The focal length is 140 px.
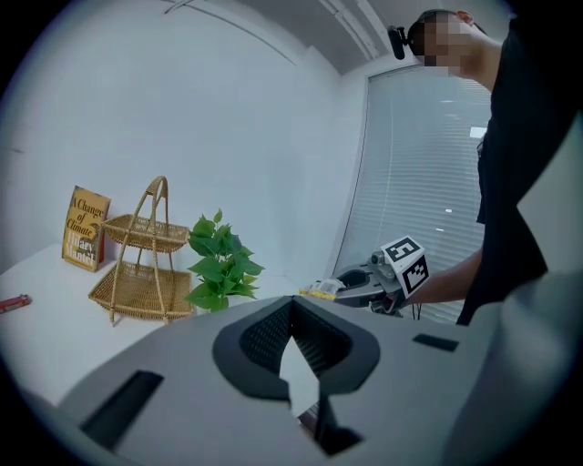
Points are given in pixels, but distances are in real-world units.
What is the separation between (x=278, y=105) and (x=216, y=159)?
0.470 m

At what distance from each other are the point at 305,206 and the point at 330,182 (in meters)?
0.204

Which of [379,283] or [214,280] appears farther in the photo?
[214,280]

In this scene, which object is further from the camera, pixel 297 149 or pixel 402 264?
pixel 297 149

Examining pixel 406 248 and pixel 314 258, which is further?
pixel 314 258

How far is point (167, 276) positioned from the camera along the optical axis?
35.6 centimetres

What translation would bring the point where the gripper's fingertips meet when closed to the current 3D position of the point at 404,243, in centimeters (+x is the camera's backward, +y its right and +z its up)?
(-10.0, 20.1, 3.0)

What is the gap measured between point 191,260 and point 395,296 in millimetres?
634

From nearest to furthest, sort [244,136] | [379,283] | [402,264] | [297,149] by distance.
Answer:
1. [402,264]
2. [379,283]
3. [244,136]
4. [297,149]

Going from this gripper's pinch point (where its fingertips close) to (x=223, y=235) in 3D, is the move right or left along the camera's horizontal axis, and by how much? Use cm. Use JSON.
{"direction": "left", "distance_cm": 21.1}

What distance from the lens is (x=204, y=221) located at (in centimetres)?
34.7

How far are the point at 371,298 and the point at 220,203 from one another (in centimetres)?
60.7

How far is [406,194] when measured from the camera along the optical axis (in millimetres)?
481

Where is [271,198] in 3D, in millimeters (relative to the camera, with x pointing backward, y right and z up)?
(-687, -101, 163)

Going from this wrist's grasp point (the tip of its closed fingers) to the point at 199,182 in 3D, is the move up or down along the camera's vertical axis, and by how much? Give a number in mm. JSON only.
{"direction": "up", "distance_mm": 249}

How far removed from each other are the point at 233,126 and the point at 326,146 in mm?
615

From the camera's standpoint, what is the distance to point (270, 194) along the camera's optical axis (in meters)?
0.678

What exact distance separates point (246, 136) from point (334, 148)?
55.2 cm

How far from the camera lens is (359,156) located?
2.187 ft

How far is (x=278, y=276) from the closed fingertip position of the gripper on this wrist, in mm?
746

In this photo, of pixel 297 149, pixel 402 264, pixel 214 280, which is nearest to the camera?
pixel 402 264

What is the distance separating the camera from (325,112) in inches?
31.07

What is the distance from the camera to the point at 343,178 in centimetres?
71.0

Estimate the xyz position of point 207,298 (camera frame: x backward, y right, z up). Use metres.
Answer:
(-0.262, -0.187, -0.153)

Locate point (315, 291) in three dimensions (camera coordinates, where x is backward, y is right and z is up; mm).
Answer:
(-226, 43, -106)

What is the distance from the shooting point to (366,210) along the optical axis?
607 mm

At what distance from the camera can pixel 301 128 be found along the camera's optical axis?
709mm
